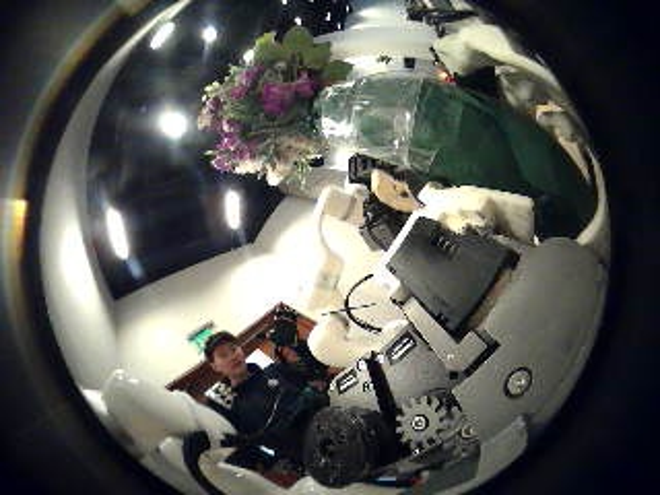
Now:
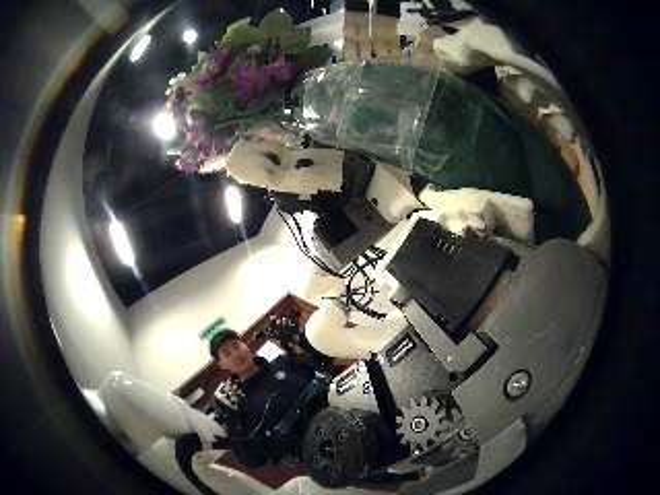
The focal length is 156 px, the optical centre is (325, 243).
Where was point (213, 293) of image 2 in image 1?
[207, 296]
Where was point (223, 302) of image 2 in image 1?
[215, 305]
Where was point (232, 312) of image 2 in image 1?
[223, 316]
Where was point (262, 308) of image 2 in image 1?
[258, 312]
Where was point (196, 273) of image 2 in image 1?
[191, 274]
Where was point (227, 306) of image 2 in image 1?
[219, 310]
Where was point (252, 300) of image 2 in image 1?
[246, 304]
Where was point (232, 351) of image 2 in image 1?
[228, 353]
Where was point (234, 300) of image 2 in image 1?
[226, 304]
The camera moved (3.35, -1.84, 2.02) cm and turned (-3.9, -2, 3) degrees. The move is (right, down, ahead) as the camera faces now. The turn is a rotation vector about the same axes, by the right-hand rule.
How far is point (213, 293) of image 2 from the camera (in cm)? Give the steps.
In image 1: (207, 296)
Lens distortion: too large to triangulate
Depth ≈ 151.1 cm
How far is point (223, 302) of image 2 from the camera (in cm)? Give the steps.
In image 1: (215, 305)
Lens distortion: too large to triangulate
Depth ≈ 143.8 cm
